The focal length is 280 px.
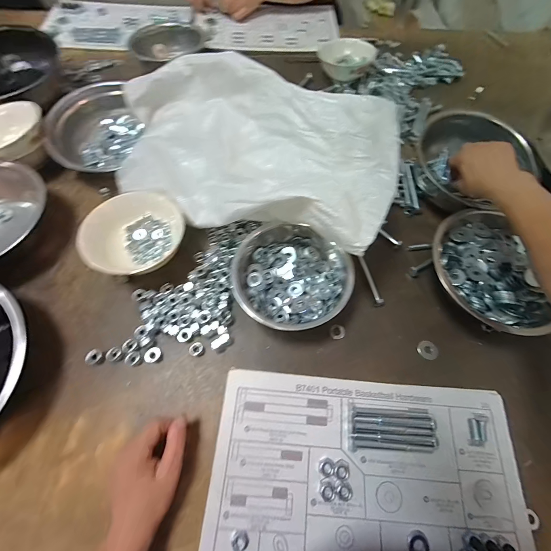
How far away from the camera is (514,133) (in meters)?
0.506

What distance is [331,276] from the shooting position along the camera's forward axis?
448 millimetres

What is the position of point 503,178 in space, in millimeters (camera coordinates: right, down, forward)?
(334, -141, 387)

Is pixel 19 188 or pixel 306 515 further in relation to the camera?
pixel 19 188

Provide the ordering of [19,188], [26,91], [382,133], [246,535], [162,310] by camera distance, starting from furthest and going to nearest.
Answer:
[26,91] → [19,188] → [162,310] → [382,133] → [246,535]

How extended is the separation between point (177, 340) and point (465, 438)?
0.417m

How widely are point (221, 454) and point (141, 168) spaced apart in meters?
0.461

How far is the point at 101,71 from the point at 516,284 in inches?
40.49

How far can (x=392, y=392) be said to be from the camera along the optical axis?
1.253 ft

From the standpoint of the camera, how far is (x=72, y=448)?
0.375m

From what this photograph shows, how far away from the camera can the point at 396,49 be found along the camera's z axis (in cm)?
75.8

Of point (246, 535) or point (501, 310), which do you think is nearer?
point (246, 535)

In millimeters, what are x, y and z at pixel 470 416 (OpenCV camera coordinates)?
(266, 192, 363)

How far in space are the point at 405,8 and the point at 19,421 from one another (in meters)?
1.867

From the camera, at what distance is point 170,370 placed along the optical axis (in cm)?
41.1

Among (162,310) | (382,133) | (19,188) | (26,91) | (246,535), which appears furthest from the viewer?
(26,91)

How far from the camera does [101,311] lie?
0.455 meters

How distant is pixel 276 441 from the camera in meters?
0.359

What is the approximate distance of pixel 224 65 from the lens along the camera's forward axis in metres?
0.478

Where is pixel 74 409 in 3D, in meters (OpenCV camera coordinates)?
(-0.266, 0.179, 0.393)

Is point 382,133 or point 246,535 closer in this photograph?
point 246,535

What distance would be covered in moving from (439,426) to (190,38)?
977 millimetres

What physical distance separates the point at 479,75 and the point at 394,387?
0.877 metres
